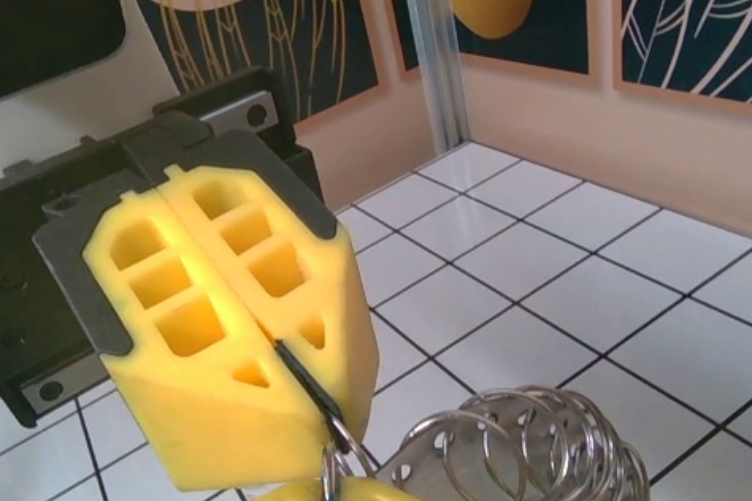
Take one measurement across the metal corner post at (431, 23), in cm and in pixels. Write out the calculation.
Real span ≈ 5.3 cm
Edges: (413, 27), (453, 19)
Apparent span = √((453 - 413)² + (27 - 19)²) = 41 px
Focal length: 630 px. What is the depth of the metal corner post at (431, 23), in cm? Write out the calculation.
Depth = focal length × real span / apparent span = 630 × 5.3 / 41 = 81.4 cm
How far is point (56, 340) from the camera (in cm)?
15.6
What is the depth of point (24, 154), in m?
0.144
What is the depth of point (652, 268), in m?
0.571
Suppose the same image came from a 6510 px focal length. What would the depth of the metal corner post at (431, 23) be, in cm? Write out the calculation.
Depth = focal length × real span / apparent span = 6510 × 5.3 / 41 = 841.5 cm
